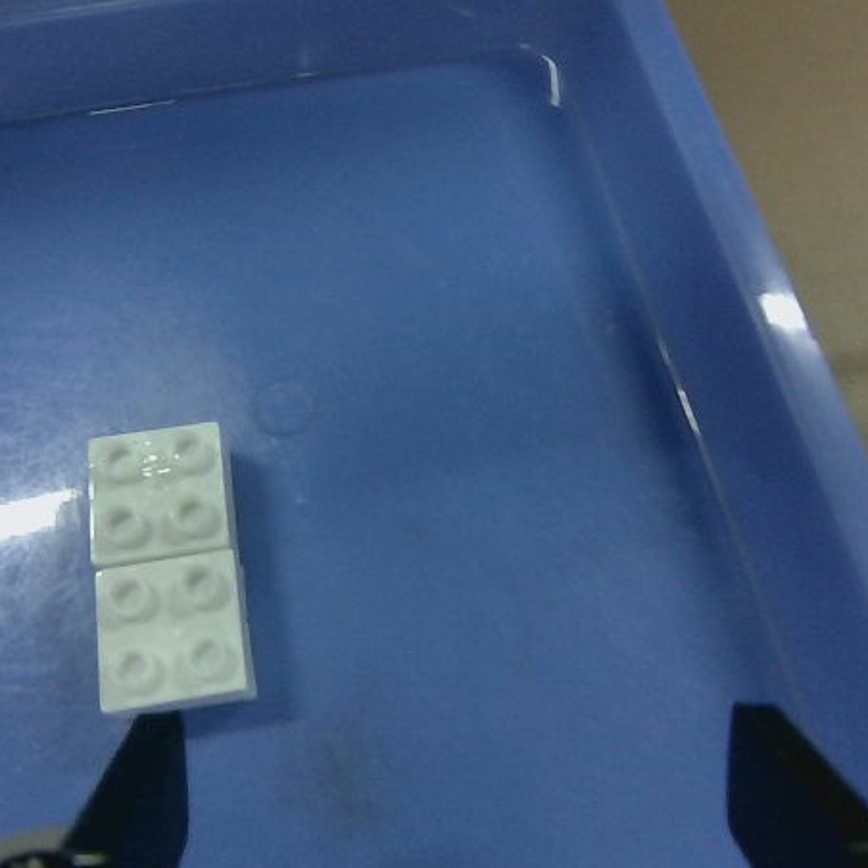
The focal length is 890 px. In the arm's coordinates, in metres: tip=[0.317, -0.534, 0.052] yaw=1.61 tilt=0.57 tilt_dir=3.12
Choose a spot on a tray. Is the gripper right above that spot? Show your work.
Tray: at (402, 214)
Spot straight below the gripper: (431, 764)
Gap right in the image ≈ -0.004 m
Gap up in the image ≈ 0.154 m
Image right, in the arm's axes = (cos(yaw), sin(yaw)) = (cos(1.61), sin(1.61)) = (-0.039, 0.999)
Image up, in the arm's axes = (-sin(yaw), cos(yaw)) = (-0.999, -0.039)
Move = gap right * image right + gap up * image up = -0.004 * (-0.039, 0.999) + 0.154 * (-0.999, -0.039) = (-0.154, -0.010) m
Goal = tip + move = (0.317, -0.534) + (-0.154, -0.010) = (0.163, -0.544) m
Length of the move = sqrt((-0.154)^2 + (-0.010)^2) = 0.154 m
Lined up (within 0.02 m)? 0.154 >= 0.02, so no
